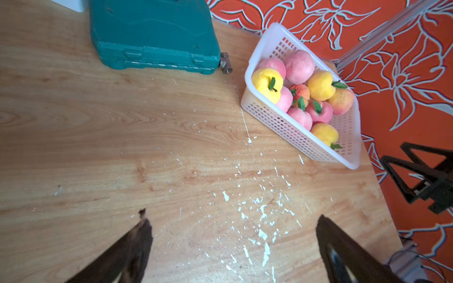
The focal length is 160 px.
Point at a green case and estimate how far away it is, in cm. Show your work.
Location: (156, 33)
Edges: (91, 37), (215, 37)
Apparent span = 215 − 91 = 124 px
Physical span ≈ 23.4 cm
Distance from the camera = focal length × physical span ÷ apparent span = 160 × 23.4 ÷ 124 = 30.2 cm
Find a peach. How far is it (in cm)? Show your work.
Location: (342, 100)
Edges: (333, 95), (349, 108)
Apparent span = √((349 − 333)² + (108 − 95)²) = 21 px
Physical span ≈ 5.7 cm
Distance from the camera = focal length × physical span ÷ apparent span = 160 × 5.7 ÷ 21 = 43.4 cm
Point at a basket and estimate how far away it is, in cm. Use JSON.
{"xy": [279, 42], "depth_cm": 43.2}
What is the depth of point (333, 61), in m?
0.79
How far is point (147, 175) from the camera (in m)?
0.28
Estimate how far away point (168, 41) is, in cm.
31.7
